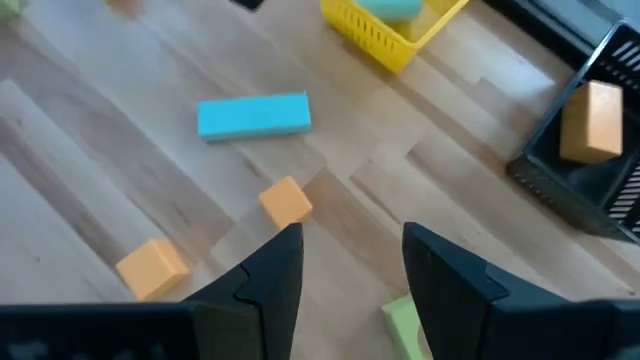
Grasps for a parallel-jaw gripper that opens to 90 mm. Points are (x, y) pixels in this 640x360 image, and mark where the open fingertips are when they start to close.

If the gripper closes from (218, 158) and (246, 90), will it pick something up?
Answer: Yes

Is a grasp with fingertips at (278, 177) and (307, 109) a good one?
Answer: No

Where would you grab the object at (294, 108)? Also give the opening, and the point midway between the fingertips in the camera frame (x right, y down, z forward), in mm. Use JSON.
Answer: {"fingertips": [[253, 92], [258, 149]], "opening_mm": 52, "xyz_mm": [-59, -51, 272]}

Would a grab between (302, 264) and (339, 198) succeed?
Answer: No

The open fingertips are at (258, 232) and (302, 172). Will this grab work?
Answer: Yes

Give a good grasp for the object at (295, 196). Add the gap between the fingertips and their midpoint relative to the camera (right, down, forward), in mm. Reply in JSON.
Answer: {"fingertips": [[259, 226], [313, 189]], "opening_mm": 51, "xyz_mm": [-30, 21, 253]}

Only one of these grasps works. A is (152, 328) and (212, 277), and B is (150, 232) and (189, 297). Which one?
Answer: B

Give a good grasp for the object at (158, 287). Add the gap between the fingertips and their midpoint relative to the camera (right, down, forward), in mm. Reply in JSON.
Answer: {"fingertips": [[129, 292], [191, 247]], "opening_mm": 52, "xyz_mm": [-121, 65, 236]}

